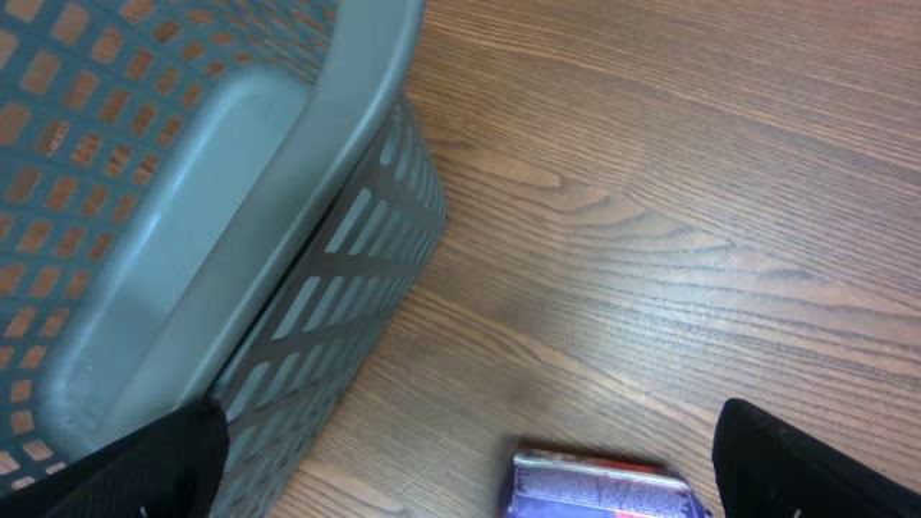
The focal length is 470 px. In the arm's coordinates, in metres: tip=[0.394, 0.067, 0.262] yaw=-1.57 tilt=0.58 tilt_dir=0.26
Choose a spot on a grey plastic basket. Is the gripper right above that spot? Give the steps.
Grey plastic basket: at (248, 101)
Spot straight below the gripper: (517, 339)
Gap right in the image ≈ -0.228 m
Gap up in the image ≈ 0.196 m
Image right, in the arm's axes = (cos(yaw), sin(yaw)) = (cos(-1.57), sin(-1.57)) = (0.001, -1.000)
Image up, in the arm's axes = (-sin(yaw), cos(yaw)) = (1.000, 0.001)
Move = gap right × image right + gap up × image up = -0.228 × (0.001, -1.000) + 0.196 × (1.000, 0.001) = (0.196, 0.228) m
New position = tip + move = (0.394, 0.067) + (0.196, 0.228) = (0.590, 0.295) m
Length of the move = √(0.196² + 0.228²) = 0.301 m
Lined up (within 0.02 m)? 0.301 ≥ 0.02, so no
